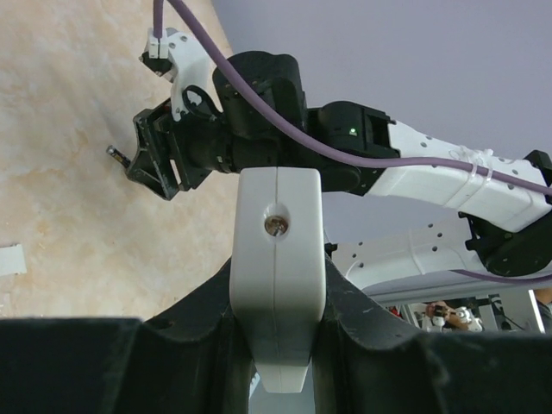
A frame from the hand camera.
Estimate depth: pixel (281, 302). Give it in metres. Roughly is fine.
0.08
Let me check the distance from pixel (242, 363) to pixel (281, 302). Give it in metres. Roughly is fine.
0.03
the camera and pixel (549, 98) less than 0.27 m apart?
No
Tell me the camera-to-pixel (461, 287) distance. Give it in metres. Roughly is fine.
0.82
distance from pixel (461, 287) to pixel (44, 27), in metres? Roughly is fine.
0.87
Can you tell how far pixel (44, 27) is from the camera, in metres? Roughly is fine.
0.41
